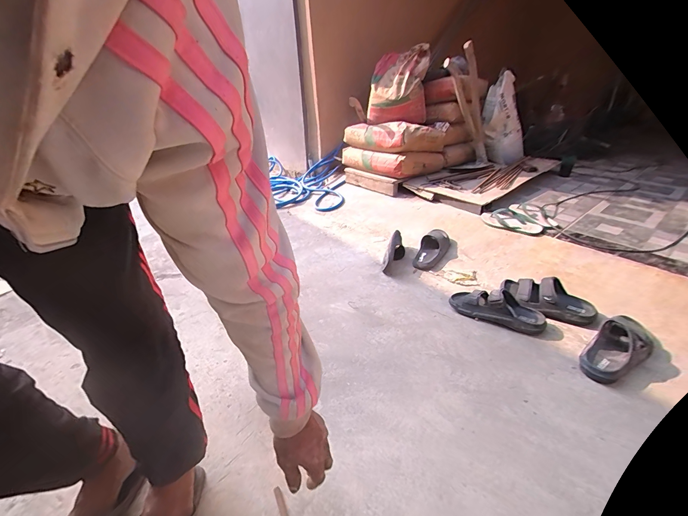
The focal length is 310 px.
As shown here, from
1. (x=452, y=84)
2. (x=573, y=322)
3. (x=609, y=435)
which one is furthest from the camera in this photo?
(x=452, y=84)

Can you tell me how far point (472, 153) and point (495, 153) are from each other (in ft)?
0.425

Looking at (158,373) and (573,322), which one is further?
(573,322)

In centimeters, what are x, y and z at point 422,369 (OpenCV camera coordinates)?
(21.5, 30.7, 86.4)

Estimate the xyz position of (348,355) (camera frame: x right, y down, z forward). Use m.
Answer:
(0.013, 0.283, 0.911)

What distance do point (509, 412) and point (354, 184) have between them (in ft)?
5.135

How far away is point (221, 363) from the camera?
91.1 cm

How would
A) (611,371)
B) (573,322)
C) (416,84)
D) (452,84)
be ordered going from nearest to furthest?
(611,371), (573,322), (452,84), (416,84)

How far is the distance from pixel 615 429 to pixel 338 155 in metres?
1.939

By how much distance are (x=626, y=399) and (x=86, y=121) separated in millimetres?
1063

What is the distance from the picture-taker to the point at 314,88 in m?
2.057

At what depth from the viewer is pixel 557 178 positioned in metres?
1.827

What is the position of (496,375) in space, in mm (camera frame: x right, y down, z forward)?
(398, 305, 815)

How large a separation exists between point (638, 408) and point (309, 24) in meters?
2.194

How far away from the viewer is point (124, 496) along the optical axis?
591 millimetres

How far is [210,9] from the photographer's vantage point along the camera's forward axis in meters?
0.147

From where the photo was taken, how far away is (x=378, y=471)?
2.103ft

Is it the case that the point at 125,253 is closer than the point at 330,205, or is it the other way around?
the point at 125,253

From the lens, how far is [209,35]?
15.1 centimetres

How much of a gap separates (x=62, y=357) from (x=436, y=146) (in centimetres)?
183.5

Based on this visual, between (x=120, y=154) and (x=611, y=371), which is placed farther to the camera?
(x=611, y=371)

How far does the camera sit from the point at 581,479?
60.0 cm

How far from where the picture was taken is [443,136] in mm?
1727
